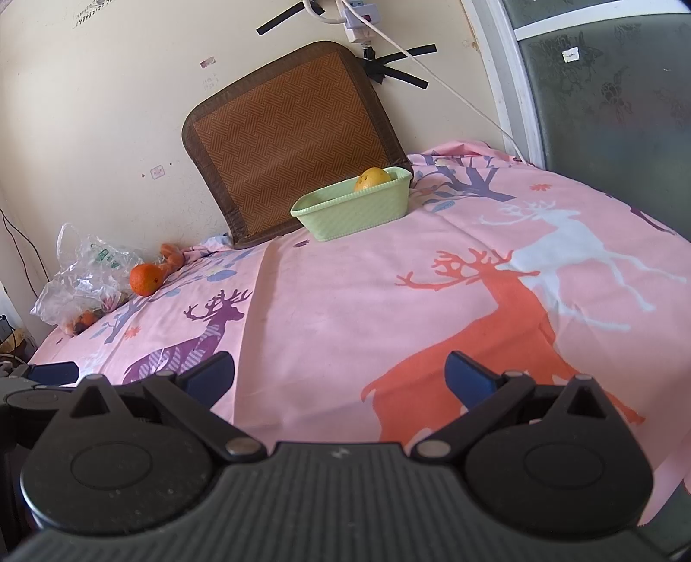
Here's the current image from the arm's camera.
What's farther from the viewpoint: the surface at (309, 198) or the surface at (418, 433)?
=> the surface at (309, 198)
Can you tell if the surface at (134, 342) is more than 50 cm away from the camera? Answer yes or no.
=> no
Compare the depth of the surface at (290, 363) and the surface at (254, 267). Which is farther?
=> the surface at (254, 267)
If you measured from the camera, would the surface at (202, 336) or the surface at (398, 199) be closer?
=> the surface at (202, 336)
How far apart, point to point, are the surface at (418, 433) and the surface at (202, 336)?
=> 24 cm
